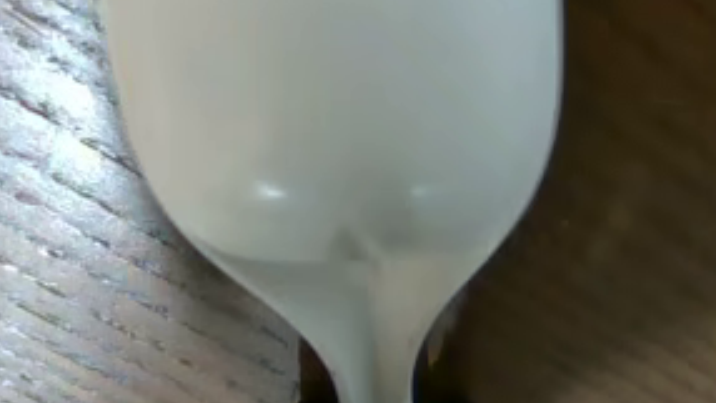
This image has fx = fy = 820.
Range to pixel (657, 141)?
0.075 m
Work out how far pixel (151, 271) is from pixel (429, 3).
0.040 m
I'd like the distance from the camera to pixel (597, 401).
0.094 m
